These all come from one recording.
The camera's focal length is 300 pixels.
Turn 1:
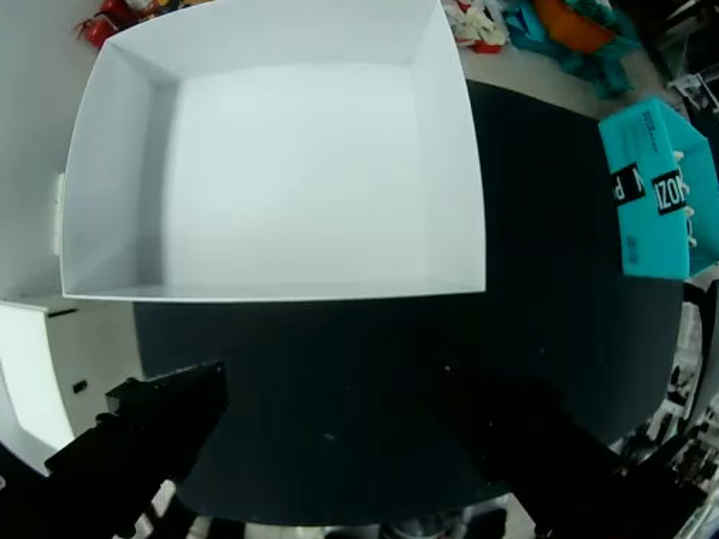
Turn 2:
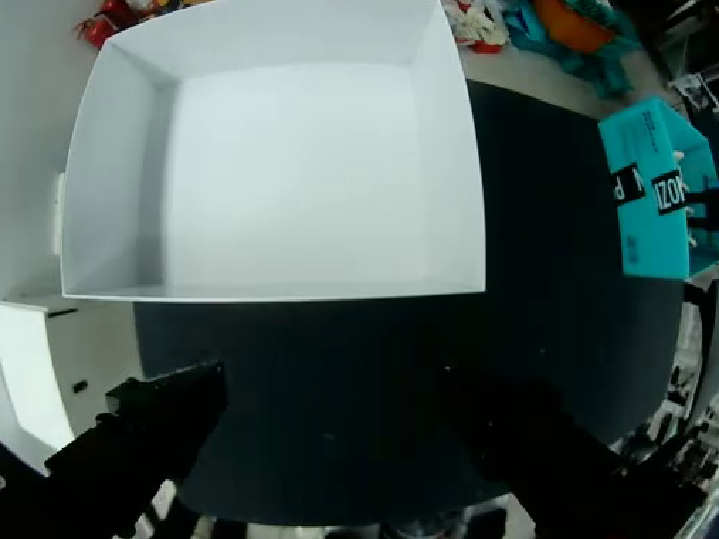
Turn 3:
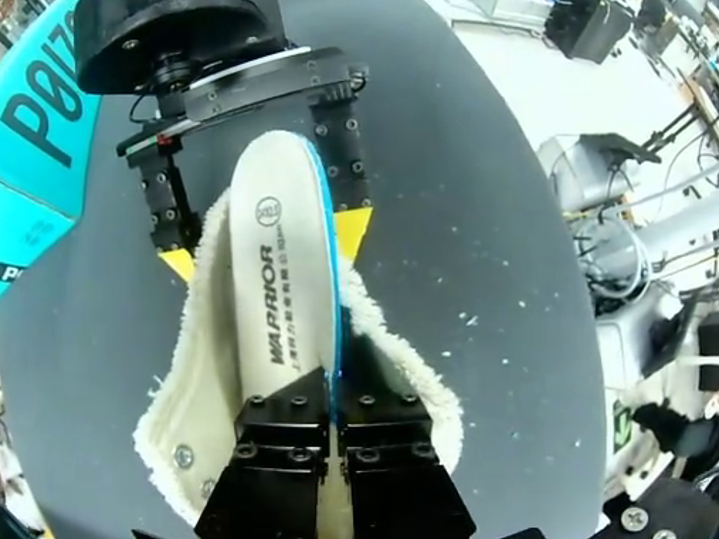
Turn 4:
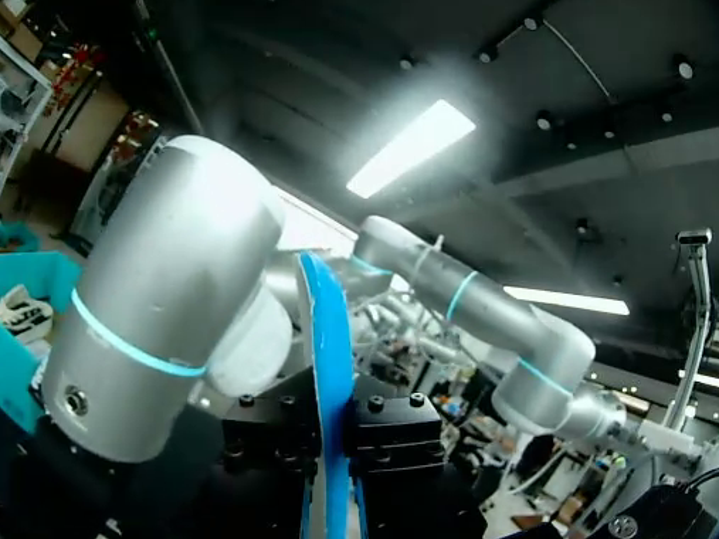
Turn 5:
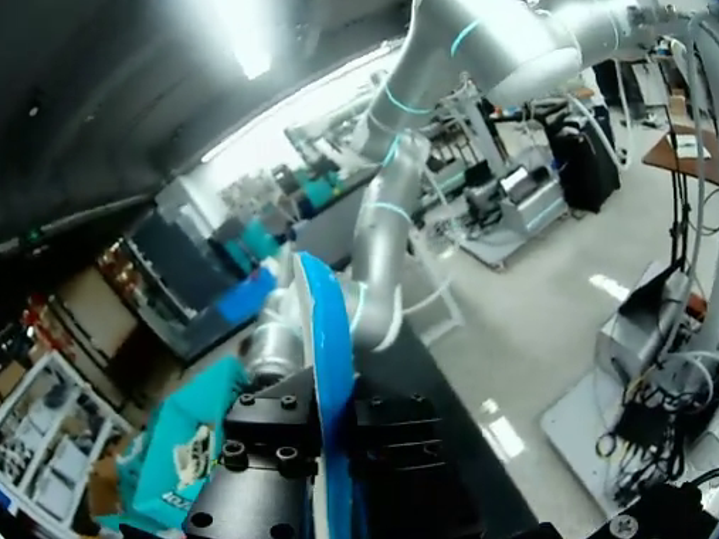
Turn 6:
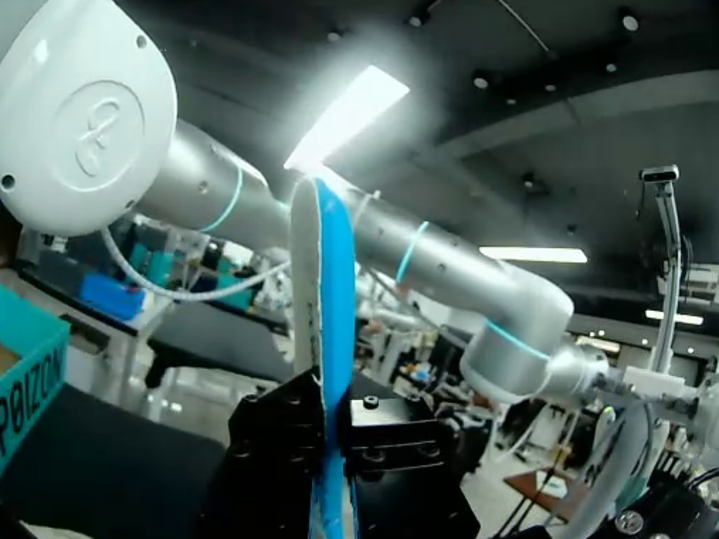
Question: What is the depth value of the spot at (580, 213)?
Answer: 264.2cm

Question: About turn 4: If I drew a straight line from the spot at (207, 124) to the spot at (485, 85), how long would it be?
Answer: 372.9cm

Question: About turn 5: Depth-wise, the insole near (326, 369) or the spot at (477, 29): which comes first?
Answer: The insole near (326, 369)

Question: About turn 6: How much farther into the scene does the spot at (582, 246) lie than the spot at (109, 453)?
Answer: 283.2cm

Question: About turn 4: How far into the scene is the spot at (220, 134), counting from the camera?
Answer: 390.4cm

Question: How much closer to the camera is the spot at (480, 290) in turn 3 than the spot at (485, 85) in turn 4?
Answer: 158.3cm

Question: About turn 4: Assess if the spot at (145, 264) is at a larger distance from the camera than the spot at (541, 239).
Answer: Nope

